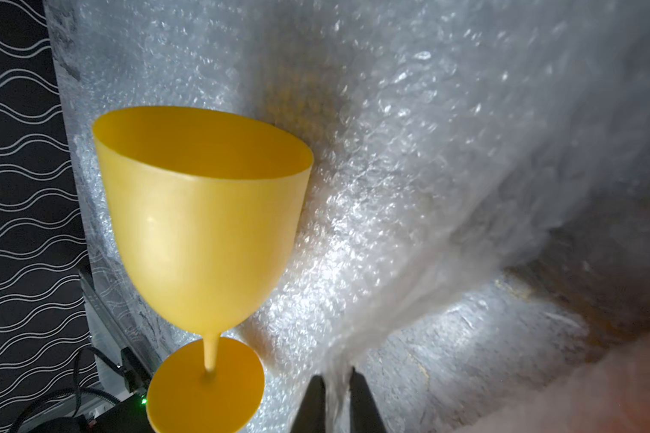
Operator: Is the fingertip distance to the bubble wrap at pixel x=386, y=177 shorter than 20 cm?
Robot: Yes.
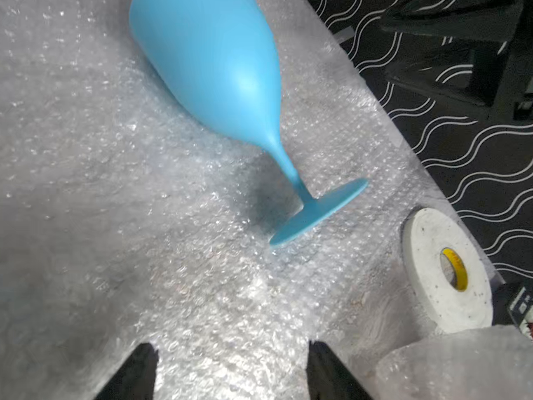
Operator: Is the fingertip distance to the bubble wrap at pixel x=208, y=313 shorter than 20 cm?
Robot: Yes.
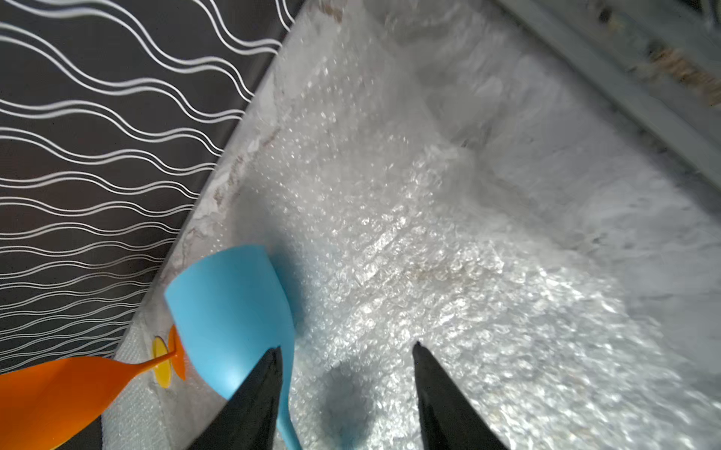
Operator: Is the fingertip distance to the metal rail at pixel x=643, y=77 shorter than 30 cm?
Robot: Yes.
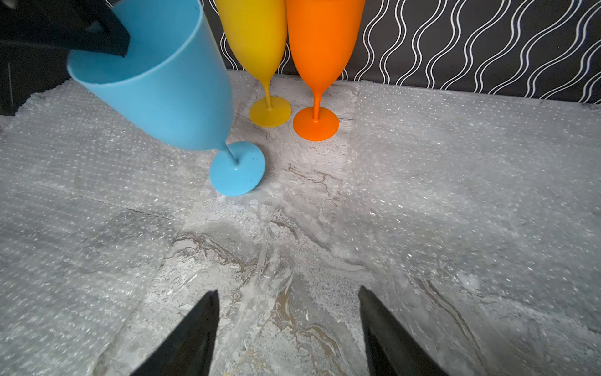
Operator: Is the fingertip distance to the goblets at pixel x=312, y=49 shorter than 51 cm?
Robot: Yes.
